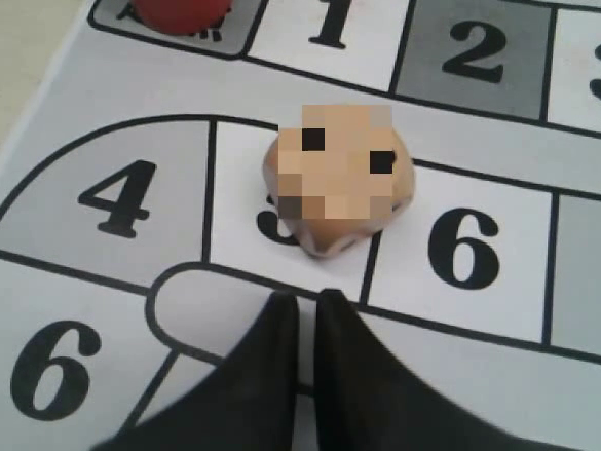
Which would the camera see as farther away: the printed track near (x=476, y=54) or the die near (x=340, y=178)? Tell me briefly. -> It's the printed track.
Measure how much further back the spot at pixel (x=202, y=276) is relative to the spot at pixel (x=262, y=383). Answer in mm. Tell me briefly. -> Around 57 mm deeper.
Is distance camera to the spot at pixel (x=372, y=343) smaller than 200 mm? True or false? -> true
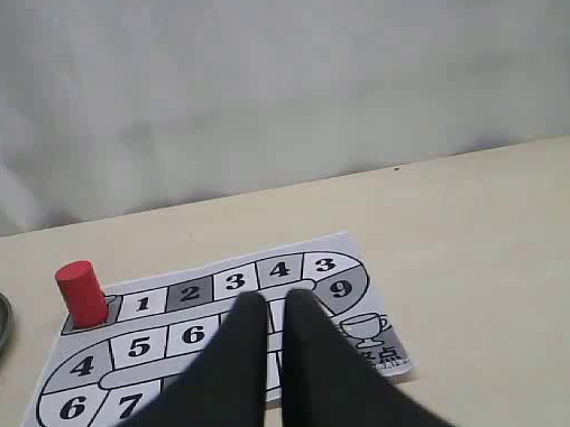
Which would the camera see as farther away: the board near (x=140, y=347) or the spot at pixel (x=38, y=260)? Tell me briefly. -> It's the spot at pixel (x=38, y=260).
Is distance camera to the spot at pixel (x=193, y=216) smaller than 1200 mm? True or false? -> true
